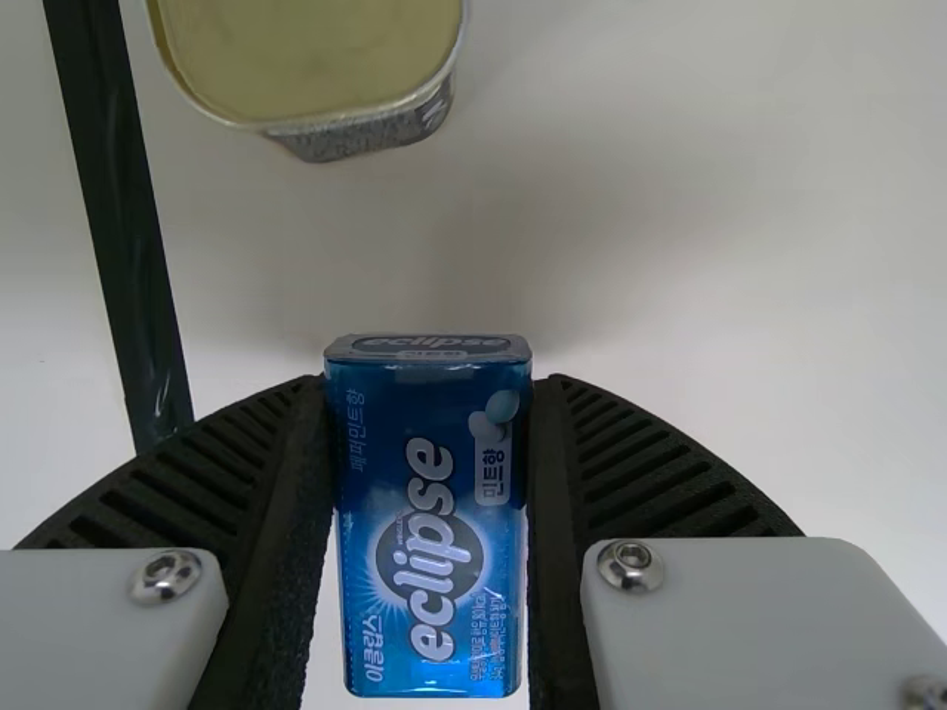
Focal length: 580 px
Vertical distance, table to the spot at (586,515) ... 88 mm
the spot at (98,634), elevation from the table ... 110 mm
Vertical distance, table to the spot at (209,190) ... 0 mm
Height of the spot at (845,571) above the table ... 105 mm
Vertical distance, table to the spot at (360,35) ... 49 mm
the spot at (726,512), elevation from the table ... 89 mm
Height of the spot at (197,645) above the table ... 108 mm
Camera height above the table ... 162 mm
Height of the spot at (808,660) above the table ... 115 mm
